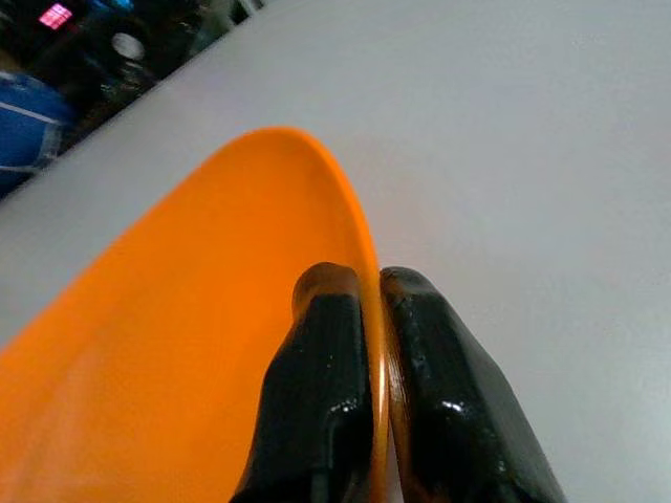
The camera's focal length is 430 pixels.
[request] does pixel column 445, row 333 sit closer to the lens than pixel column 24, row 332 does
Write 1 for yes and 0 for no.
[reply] 1
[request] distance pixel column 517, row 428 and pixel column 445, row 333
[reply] approximately 0.016 meters
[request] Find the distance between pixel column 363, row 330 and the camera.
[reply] approximately 0.073 meters
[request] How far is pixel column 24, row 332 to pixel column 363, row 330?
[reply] approximately 0.206 meters
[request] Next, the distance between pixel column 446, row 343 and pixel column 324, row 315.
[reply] approximately 0.021 meters
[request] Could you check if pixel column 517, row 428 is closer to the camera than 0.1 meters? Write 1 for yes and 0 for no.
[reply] 1
